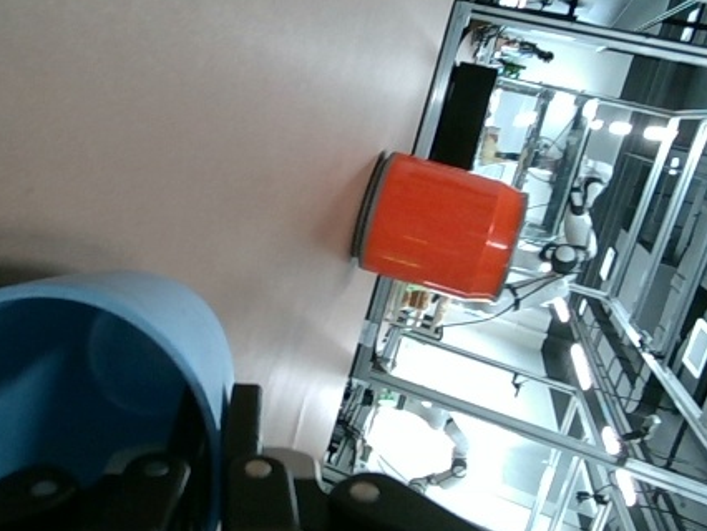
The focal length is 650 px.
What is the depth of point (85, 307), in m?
0.214
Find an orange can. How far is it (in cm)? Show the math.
Pixel: (440, 226)
Edges: (420, 285), (456, 167)
Size in the image = sqrt((456 - 420)**2 + (285 - 167)**2) = 123 px
Physical size ~ 16.9 cm
Distance = focal length * physical size / size in the image = 650 * 16.9 / 123 = 89.3 cm
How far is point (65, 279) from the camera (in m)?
0.152
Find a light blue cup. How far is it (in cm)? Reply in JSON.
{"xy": [67, 372], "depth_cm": 20.7}
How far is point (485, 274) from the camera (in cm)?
83.8
